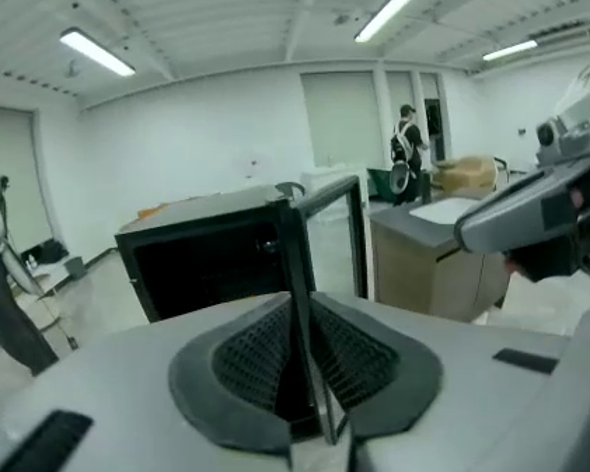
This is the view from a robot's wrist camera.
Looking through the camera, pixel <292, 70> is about 3104 mm away.
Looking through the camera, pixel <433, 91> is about 3567 mm away.
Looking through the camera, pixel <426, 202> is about 1153 mm away.
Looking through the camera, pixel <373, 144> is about 3859 mm away.
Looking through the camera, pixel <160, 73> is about 2586 mm away.
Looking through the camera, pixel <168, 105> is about 2934 mm away.
